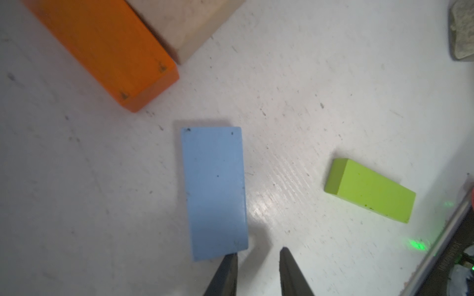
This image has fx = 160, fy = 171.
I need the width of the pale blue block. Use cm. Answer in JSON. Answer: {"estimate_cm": 2.8}
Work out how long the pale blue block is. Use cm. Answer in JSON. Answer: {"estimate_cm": 6.0}
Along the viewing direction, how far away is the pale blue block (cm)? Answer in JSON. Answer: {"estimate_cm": 8.0}
